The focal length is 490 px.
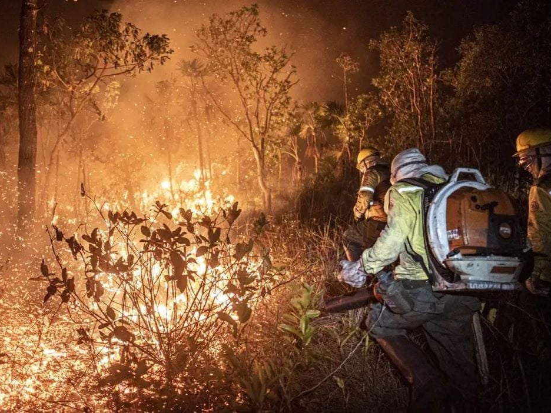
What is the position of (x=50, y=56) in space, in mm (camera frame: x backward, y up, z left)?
(-12571, 3849, 5785)

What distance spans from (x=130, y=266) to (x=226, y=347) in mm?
942

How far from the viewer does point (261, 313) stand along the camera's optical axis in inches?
185

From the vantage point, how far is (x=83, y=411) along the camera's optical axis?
3612 mm

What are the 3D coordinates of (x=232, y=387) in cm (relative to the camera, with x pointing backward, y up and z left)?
(-388, -143, 34)

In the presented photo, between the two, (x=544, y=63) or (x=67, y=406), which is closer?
(x=67, y=406)

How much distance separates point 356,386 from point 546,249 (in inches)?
68.0

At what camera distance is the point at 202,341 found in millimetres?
3695

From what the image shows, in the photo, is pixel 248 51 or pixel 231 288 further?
pixel 248 51

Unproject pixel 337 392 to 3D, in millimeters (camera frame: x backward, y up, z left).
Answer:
(-3852, -1445, -483)

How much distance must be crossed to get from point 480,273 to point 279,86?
16.1 metres

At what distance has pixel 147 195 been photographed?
28.2 m

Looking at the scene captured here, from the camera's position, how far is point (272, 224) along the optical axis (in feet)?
27.2

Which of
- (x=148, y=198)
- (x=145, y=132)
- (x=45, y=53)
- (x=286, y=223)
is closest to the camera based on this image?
(x=286, y=223)

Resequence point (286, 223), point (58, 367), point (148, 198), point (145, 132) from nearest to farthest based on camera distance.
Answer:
1. point (58, 367)
2. point (286, 223)
3. point (148, 198)
4. point (145, 132)

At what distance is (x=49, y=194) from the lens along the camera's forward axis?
971 inches

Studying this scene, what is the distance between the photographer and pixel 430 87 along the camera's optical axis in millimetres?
19919

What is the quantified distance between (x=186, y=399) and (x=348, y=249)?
109 inches

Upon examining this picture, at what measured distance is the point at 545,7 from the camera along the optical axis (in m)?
15.9

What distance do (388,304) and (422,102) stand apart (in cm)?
1845

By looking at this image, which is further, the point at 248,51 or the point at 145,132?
the point at 145,132

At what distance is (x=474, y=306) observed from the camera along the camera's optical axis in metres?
3.17

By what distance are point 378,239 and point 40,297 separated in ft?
15.6
